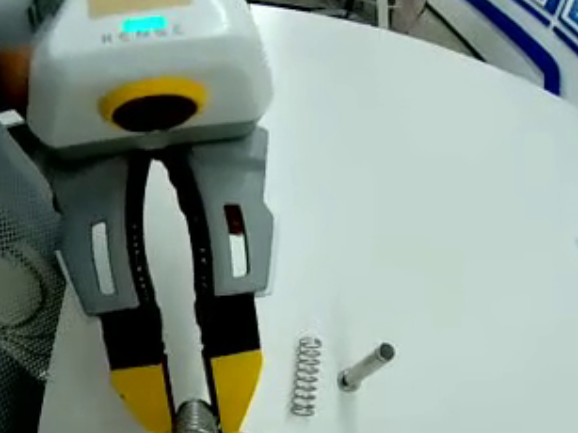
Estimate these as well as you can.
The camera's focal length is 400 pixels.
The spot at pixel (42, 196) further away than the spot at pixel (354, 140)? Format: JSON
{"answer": false}
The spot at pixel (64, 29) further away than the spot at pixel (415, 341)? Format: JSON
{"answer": false}
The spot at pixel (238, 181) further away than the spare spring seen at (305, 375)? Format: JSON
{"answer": false}
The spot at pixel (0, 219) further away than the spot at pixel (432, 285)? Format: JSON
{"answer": false}
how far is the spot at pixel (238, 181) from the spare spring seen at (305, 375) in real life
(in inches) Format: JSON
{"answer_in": 6.4}
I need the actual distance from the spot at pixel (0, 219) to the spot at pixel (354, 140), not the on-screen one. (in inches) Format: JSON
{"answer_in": 13.9}
